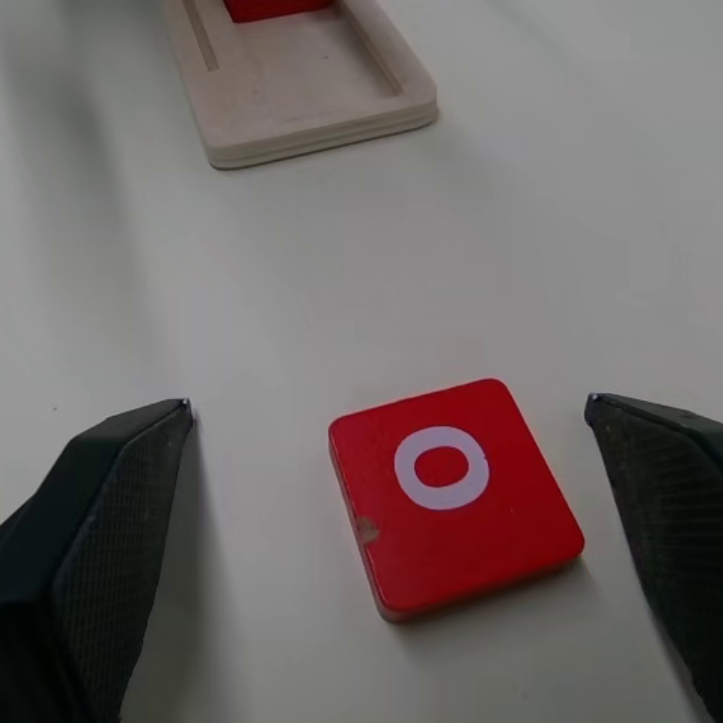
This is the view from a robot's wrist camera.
Q1. distance from the long pale wooden tray at [288, 86] to the red tile at [458, 511]?
Options: 0.13 m | 0.08 m
A1. 0.13 m

Q2. Hey, how wide's the red tile at [458, 511]?
Options: 0.05 m | 0.03 m
A2. 0.03 m

Q3. Which one is farther, camera-wise: the red tile at [458, 511] or the long pale wooden tray?
Options: the long pale wooden tray | the red tile
A3. the long pale wooden tray

